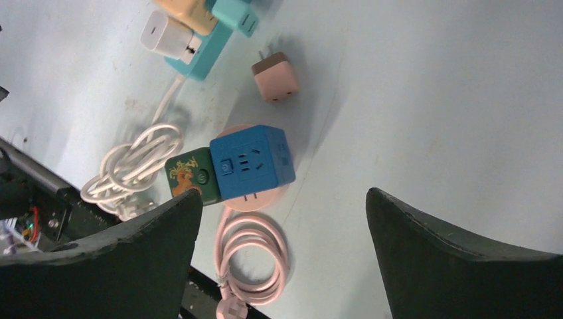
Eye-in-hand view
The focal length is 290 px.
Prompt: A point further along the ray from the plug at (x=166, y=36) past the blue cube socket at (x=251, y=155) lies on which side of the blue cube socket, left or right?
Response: right

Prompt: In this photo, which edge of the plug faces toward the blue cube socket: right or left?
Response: right

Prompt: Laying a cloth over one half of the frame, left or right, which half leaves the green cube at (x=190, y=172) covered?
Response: left

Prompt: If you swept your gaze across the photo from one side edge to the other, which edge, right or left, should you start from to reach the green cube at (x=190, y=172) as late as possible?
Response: right

